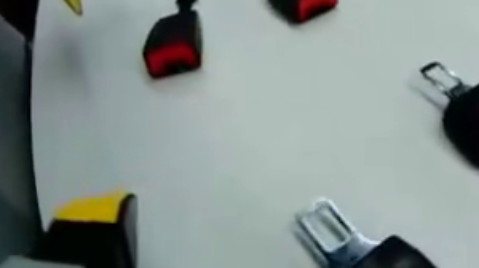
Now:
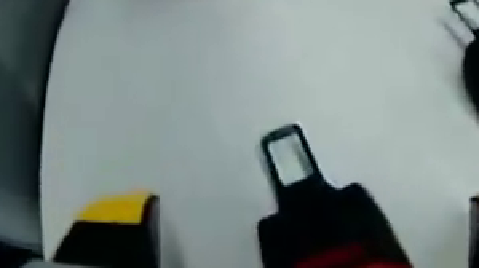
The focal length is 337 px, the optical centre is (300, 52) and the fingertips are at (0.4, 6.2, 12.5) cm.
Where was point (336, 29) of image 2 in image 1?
[324, 108]
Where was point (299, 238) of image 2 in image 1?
out of view
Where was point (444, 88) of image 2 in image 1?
[431, 144]
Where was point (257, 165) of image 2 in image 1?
[293, 239]
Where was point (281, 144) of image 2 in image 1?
[314, 218]
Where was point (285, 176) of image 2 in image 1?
[326, 244]
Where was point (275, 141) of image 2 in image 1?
[308, 216]
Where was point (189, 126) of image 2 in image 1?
[213, 217]
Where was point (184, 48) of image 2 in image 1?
[183, 143]
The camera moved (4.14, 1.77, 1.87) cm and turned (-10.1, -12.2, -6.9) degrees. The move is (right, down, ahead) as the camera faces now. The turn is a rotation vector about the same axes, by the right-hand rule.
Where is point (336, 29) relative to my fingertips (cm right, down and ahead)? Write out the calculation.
Match in image 1: (324, 108)
Lens distortion: small
With the camera's turn undone = (324, 108) rotated by (10.1, 12.2, 6.9) degrees = (394, 56)
Shift in x = 394 - 336 = 58 px
Pixels from centre = 394 - 300 = 94 px
Depth = (focal length · move right - pixels from centre · move ahead) / shift = (337 · 4.14 - 94 · 1.87) / 58 = (1395.18 - 175.78) / 58 = 1219.4 / 58 = 21.0 cm
Right of the camera = (x - centre x) · depth / focal length = (336 - 300) · 21.0 / 337 = 2.2 cm
Down from the camera = (y - centre y) · depth / focal length = (29 - 52) · 21.0 / 337 = -1.4 cm
Offset = (right, down, depth) - fingertips = (2.2, -1.4, 21.0) - (0.4, 6.2, 12.5) = (1.8, -7.6, 8.5) cm
Between the fingers? no
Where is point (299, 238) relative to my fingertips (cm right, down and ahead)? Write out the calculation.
Match in image 1: out of view, so can't triangulate
Depth by eye ≈ 10.3 cm
Right of the camera ≈ 0.0 cm
Down from the camera ≈ 6.4 cm
Offset = (right, down, depth) - fingertips = (0.0, 6.4, 10.3) - (0.4, 6.2, 12.5) = (-0.4, 0.2, -2.2) cm
Between the fingers? yes
